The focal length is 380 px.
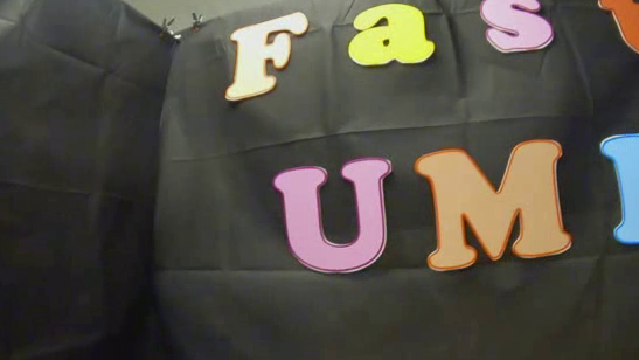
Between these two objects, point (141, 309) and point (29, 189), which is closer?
point (29, 189)

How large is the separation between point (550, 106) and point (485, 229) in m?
0.377

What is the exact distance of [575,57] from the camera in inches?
28.67

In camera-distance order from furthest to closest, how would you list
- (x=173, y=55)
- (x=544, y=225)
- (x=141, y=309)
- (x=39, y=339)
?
(x=173, y=55)
(x=141, y=309)
(x=544, y=225)
(x=39, y=339)

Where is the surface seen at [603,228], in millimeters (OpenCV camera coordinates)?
(637, 102, 646)

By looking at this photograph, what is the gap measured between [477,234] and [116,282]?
0.917m

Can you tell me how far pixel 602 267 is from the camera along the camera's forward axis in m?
0.629

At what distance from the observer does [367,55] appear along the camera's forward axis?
3.126ft

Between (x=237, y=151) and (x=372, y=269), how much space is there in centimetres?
52.7

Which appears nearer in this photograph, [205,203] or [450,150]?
[450,150]

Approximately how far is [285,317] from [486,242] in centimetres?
55.4

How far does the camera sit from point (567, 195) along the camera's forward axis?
2.286ft

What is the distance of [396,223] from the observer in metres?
0.842

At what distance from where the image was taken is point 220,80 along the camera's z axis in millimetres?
1106

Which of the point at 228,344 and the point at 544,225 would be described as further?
the point at 228,344

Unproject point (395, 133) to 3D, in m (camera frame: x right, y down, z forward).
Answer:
(0.183, -0.130, 0.881)

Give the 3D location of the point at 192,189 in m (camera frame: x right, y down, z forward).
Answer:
(-0.378, 0.026, 1.052)

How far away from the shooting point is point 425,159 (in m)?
0.840

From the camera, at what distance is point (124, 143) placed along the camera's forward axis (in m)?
0.958

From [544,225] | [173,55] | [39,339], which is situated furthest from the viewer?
[173,55]

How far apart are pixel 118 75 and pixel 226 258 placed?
2.259ft

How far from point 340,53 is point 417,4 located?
0.281 m

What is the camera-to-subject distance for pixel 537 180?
0.731m
